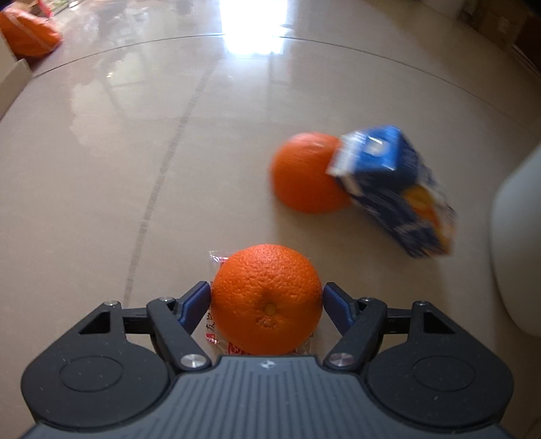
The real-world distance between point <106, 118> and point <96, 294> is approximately 9.3 inches.
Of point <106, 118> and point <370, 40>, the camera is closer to point <106, 118>.
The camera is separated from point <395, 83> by 11.6 inches.
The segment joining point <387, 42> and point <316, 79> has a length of 8.7 inches.
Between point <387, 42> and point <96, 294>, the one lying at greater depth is point <387, 42>.
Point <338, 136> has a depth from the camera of 10.1 inches.
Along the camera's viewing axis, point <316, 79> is 11.4 inches out.
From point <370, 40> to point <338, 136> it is 10.5 inches.
